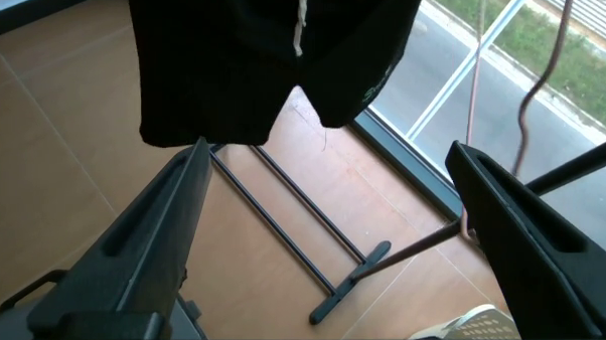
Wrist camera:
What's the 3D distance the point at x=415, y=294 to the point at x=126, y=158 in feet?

4.0 feet

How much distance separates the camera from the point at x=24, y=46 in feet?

4.6 feet

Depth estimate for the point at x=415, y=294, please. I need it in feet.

3.9 feet

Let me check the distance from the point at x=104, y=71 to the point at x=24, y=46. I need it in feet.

1.2 feet

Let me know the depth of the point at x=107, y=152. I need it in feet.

4.1 feet

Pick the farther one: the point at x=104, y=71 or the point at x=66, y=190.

the point at x=104, y=71

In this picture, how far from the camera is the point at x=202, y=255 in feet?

3.8 feet

